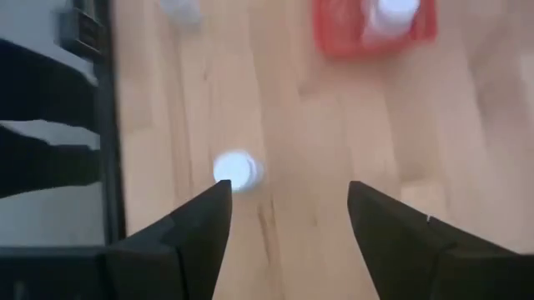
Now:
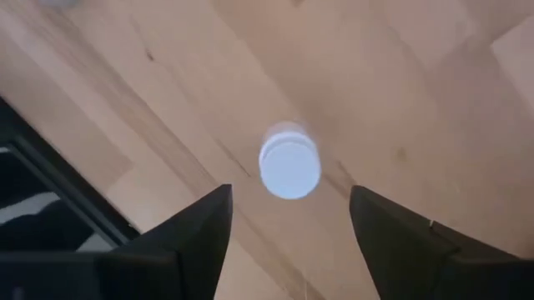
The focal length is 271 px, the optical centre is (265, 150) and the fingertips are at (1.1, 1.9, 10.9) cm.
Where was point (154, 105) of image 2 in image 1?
[189, 105]
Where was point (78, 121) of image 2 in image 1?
[143, 91]
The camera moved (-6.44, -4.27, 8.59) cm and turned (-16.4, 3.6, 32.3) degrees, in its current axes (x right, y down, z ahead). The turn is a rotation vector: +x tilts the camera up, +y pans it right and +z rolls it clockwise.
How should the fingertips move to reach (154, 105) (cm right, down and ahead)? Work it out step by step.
Same point in image 1: (189, 105)
Lens distortion: small
With the camera's turn undone = (189, 105) rotated by (16.4, -3.6, -32.3) degrees = (129, 81)
Shift in x = 129 - 154 = -25 px
Pixels from centre = 129 - 265 = -136 px
Depth = (focal length * move right - pixels from centre * move ahead) / shift = (271 * (-6.44) - (-136) * 8.59) / (-25) = (-1745.24 - (-1168.24)) / (-25) = -577 / (-25) = 23.1 cm
Right of the camera = (x - centre x) * depth / focal length = (154 - 265) * 23.1 / 271 = -9.5 cm
Down from the camera = (y - centre y) * depth / focal length = (105 - 150) * 23.1 / 271 = -3.8 cm
From the fingertips = (right, down, depth) - fingertips = (-9.5, -3.8, 23.1) - (1.1, 1.9, 10.9) = (-10.6, -5.7, 12.2) cm
If I closed now, would that point be between the fingertips? no
